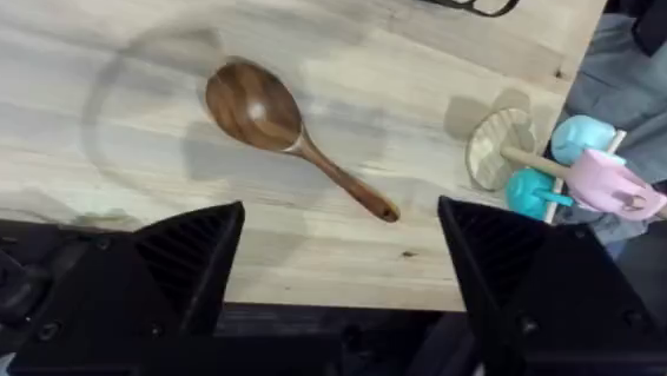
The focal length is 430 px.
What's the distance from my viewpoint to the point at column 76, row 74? 0.338 m
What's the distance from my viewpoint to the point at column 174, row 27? 0.352 m
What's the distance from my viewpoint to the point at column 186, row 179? 0.397 m
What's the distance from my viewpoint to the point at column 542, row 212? 0.460 m
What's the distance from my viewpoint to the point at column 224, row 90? 0.370 m
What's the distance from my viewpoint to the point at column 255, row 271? 0.454 m
